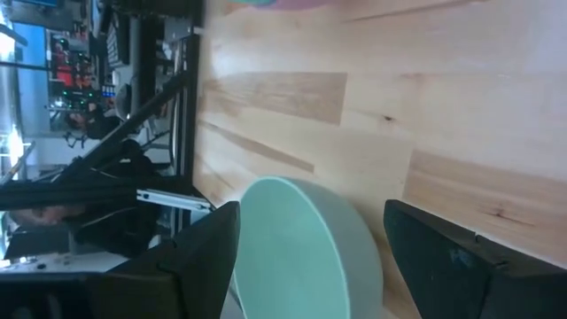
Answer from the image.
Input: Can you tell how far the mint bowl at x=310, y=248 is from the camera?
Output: About 25.7 centimeters.
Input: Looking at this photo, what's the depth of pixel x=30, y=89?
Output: About 280.4 centimeters.
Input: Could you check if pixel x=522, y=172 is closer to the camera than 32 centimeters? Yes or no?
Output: Yes.
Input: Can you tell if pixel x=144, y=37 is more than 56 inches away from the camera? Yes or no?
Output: No.
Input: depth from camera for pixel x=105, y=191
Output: About 53.1 centimeters.
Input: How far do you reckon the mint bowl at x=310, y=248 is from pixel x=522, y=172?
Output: About 16.4 centimeters.
